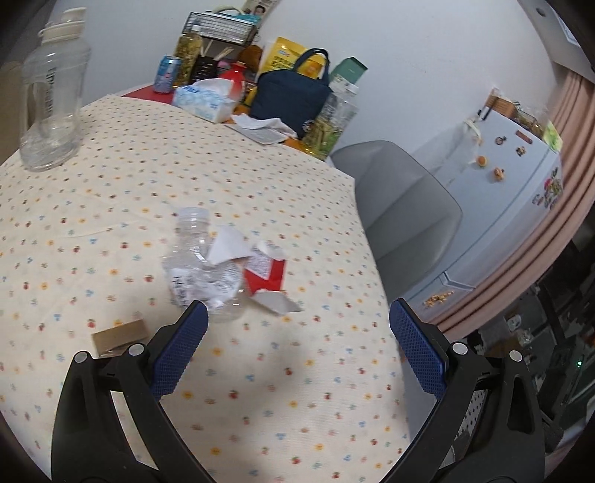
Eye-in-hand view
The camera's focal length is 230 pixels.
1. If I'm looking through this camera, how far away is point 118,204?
20.3 centimeters
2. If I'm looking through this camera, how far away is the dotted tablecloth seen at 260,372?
17.1 centimeters
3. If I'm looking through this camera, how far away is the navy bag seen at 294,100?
55.5 centimeters
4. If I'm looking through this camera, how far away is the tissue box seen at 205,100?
41.4 centimeters
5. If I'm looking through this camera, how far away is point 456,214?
52.8 centimeters
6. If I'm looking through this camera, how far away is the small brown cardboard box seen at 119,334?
11.0 centimeters
